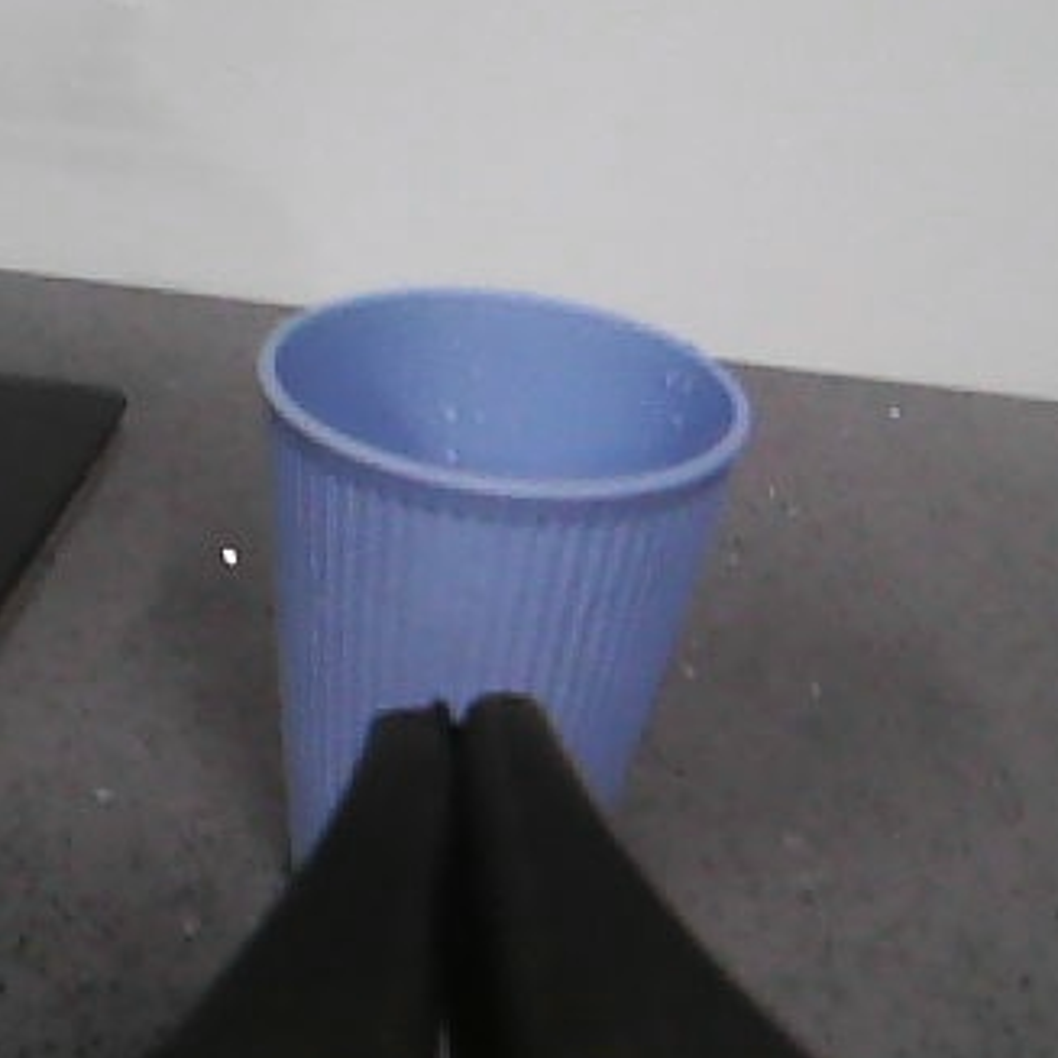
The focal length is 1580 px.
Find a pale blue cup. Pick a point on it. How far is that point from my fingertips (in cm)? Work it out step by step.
Where the fingertips would meet: pixel (480, 820), depth ~ 11.7 cm
Pale blue cup: pixel (541, 486), depth ~ 22.7 cm
Forward = object depth - fingertip depth = 22.7 - 11.7 = 11.0 cm
Right of the fingertips ~ 0.9 cm
Down from the fingertips ~ -1.8 cm
Total distance = sqrt(forward**2 + right**2 + down**2) = sqrt(11.0**2 + 0.9**2 + (-1.8)**2) = 11.2 cm
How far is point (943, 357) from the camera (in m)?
0.59
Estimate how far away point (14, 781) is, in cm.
31.8
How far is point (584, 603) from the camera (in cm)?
24.0
